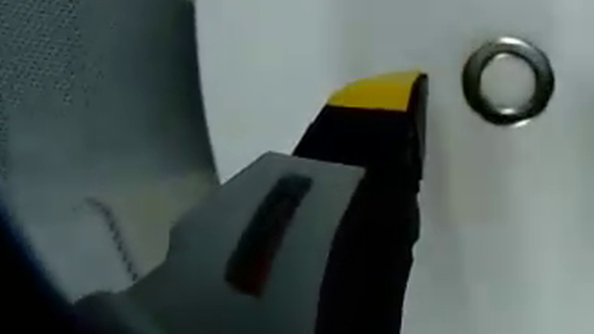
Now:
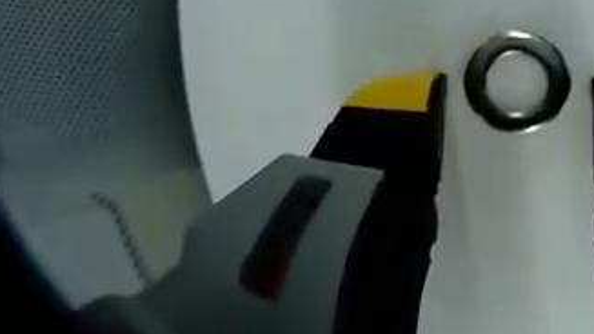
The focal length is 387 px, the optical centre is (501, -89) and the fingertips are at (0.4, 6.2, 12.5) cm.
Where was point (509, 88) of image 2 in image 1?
[501, 87]
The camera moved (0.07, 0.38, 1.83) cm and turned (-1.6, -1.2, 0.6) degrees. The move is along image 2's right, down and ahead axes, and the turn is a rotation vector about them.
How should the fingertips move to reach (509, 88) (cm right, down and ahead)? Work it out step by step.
Match in image 1: (501, 87)
Lens distortion: too large to triangulate
Depth ≈ 12.0 cm
Right of the camera ≈ 0.3 cm
Down from the camera ≈ 5.9 cm
Offset = (right, down, depth) - fingertips = (0.3, 5.9, 12.0) - (0.4, 6.2, 12.5) = (-0.1, -0.3, -0.5) cm
Is that point where the fingertips would close? yes
